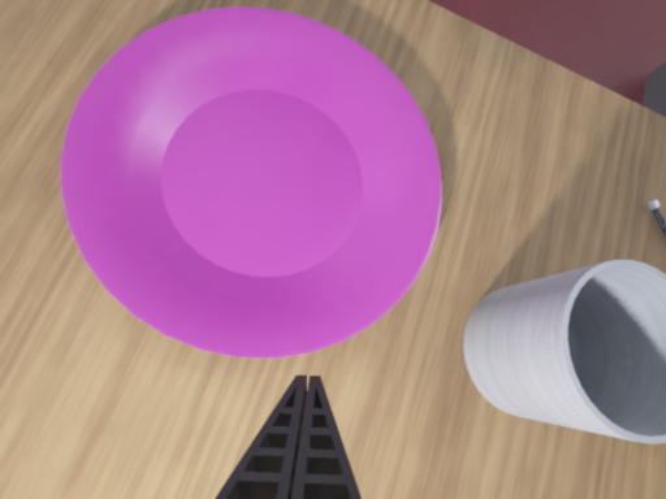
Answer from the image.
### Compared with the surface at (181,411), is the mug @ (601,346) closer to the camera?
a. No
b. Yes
a

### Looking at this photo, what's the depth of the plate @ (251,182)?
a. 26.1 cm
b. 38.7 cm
a

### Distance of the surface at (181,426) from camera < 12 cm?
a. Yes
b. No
b

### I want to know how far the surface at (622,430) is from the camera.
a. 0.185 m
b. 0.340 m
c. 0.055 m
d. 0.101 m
a

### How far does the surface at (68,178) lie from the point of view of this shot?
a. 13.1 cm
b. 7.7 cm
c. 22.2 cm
c

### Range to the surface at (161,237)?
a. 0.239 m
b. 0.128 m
a

